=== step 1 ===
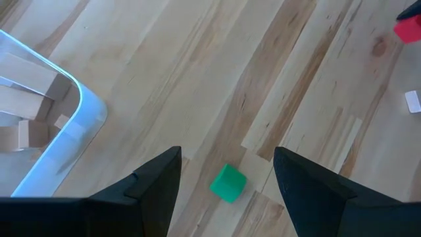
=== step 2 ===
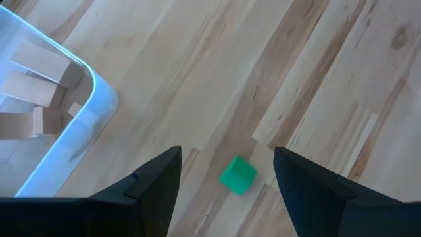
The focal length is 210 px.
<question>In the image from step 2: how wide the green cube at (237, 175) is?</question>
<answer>0.036 meters</answer>
